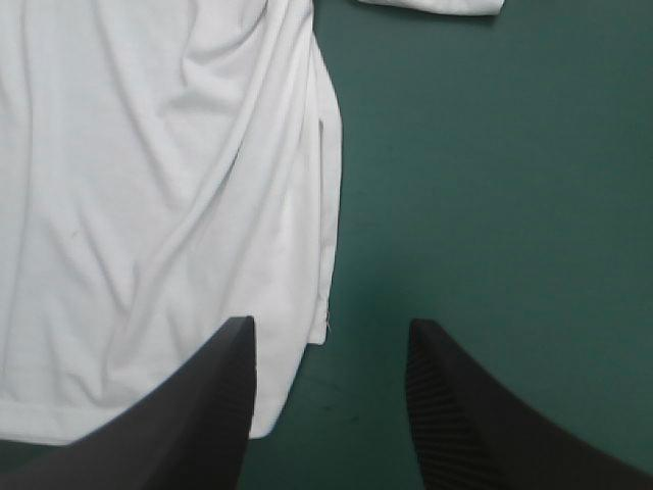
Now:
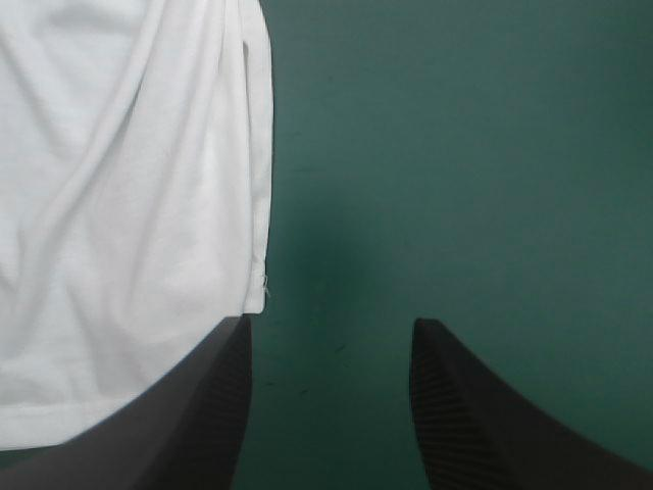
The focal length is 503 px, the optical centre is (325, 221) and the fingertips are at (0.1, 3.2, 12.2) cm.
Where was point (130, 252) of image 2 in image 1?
[219, 286]
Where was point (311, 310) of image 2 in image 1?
[366, 345]
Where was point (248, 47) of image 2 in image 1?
[323, 124]
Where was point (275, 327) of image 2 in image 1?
[335, 358]
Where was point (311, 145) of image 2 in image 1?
[372, 203]
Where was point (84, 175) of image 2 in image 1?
[189, 223]
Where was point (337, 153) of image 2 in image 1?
[393, 210]
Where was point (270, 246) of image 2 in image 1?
[334, 287]
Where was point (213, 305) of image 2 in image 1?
[283, 334]
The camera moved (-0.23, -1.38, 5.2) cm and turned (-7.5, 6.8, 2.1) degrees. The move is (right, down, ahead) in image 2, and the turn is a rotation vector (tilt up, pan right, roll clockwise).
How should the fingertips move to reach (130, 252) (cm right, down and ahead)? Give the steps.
In image 1: (219, 286)
Lens distortion: small
Without the rotation = (219, 286) rotated by (7.5, -6.8, -2.1) degrees = (157, 226)
Disparity in x = 157 − 130 = 27 px
Pixels from centre = 157 − 325 = -168 px
Depth = (focal length × move right − pixels from centre × move ahead) ÷ disparity = (503 × (-0.23) − (-168) × 5.2) ÷ 27 = (-115.69 − (-873.6)) ÷ 27 = 757.91 ÷ 27 = 28.1 cm
Right of the camera = (x − centre x) × depth ÷ focal length = (130 − 325) × 28.1 ÷ 503 = -10.9 cm
Down from the camera = (y − centre y) × depth ÷ focal length = (252 − 221) × 28.1 ÷ 503 = 1.7 cm
From the fingertips = (right, down, depth) − fingertips = (-10.9, 1.7, 28.1) − (0.1, 3.2, 12.2) = (-11.0, -1.5, 15.9) cm
Would the fingertips close on that exact spot? no
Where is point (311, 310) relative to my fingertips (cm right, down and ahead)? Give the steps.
In image 1: (366, 345)
Lens distortion: small
Without the rotation = (366, 345) rotated by (7.5, -6.8, -2.1) degrees = (309, 276)
Disparity in y = 276 − 310 = -34 px
Pixels from centre = 276 − 221 = 55 px
Depth = (focal length × move down − pixels from centre × move ahead) ÷ disparity = (503 × (-1.38) − 55 × 5.2) ÷ (-34) = (-694.14 − 286) ÷ (-34) = -980.14 ÷ (-34) = 28.8 cm
Right of the camera = (x − centre x) × depth ÷ focal length = (311 − 325) × 28.8 ÷ 503 = -0.8 cm
Down from the camera = (y − centre y) × depth ÷ focal length = (310 − 221) × 28.8 ÷ 503 = 5.1 cm
From the fingertips = (right, down, depth) − fingertips = (-0.8, 5.1, 28.8) − (0.1, 3.2, 12.2) = (-0.9, 1.9, 16.6) cm
Would the fingertips close on that exact spot? no
